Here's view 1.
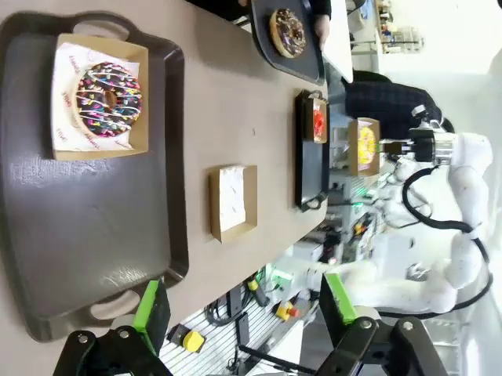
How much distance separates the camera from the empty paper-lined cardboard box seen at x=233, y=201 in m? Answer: 0.60 m
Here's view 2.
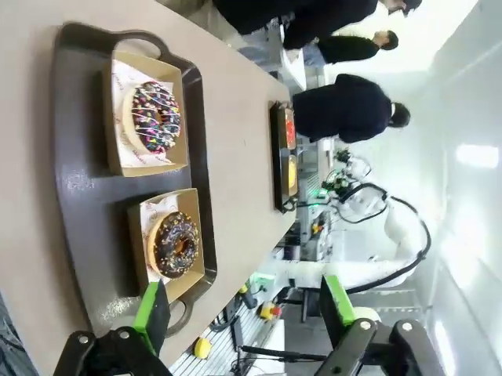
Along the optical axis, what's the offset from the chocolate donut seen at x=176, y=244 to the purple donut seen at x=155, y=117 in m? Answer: -0.05 m
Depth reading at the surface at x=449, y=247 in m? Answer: 3.14 m
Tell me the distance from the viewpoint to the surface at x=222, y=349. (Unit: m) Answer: 0.87 m
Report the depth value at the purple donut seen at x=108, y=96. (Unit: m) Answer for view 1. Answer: 0.29 m
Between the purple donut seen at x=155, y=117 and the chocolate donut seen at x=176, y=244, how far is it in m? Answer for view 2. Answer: 0.17 m
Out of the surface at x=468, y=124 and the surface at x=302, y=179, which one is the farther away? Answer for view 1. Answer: the surface at x=468, y=124
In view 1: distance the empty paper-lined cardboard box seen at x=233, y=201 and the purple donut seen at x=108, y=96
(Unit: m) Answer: 0.36 m
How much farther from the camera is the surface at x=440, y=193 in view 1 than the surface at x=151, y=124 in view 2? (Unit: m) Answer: 3.37 m
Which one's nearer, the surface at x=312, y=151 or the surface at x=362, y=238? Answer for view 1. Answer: the surface at x=312, y=151
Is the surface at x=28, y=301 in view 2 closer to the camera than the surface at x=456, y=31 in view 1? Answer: yes
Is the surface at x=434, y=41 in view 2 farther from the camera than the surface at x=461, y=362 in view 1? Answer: yes
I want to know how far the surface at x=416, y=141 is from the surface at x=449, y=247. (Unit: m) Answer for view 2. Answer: 1.96 m
